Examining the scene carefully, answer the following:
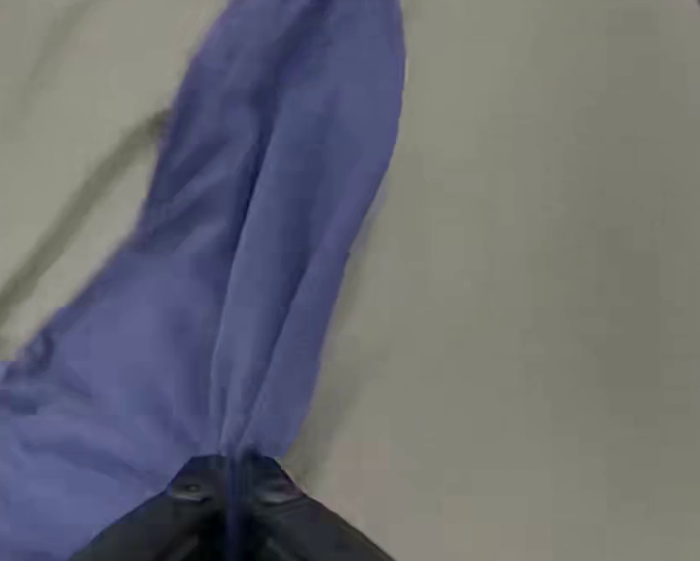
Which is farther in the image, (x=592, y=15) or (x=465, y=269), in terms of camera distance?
(x=592, y=15)

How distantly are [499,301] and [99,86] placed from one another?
22.8 cm

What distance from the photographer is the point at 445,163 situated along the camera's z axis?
0.250 m

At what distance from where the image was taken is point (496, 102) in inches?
10.91

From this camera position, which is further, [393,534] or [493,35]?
[493,35]

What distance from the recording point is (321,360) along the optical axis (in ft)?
0.652

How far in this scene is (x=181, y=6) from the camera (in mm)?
236

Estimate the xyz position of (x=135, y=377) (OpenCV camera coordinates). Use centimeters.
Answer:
(-8.8, 4.2, 18.4)

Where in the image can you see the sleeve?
(232, 448)

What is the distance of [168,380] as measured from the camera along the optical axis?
0.187 meters

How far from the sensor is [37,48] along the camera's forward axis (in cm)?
20.3

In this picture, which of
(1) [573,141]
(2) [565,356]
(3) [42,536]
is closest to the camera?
(3) [42,536]

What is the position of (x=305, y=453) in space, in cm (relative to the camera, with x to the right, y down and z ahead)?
(-1.5, 7.0, 18.7)

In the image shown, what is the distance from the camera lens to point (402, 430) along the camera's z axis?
20.2cm

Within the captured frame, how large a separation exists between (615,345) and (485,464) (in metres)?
0.106

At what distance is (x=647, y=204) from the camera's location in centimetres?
29.3

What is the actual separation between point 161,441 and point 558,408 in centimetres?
18.7

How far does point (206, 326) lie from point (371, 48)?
0.601 ft
